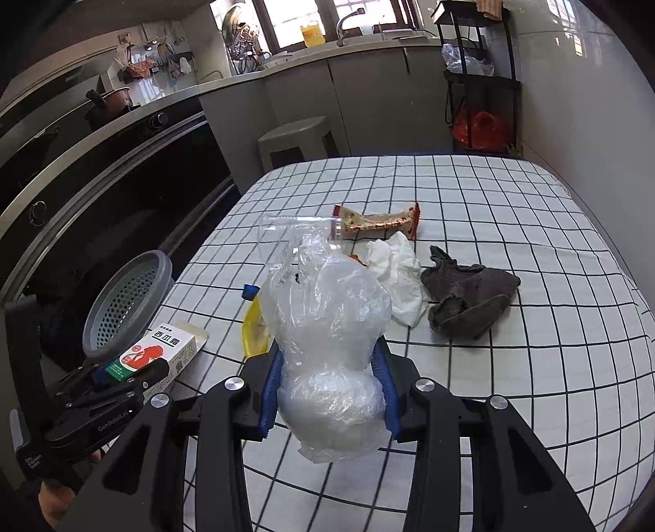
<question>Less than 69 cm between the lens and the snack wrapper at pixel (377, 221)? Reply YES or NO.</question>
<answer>YES.</answer>
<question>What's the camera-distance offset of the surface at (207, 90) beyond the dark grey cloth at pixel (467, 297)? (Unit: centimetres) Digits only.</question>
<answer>46.0</answer>
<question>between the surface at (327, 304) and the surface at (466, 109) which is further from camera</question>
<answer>surface at (466, 109)</answer>
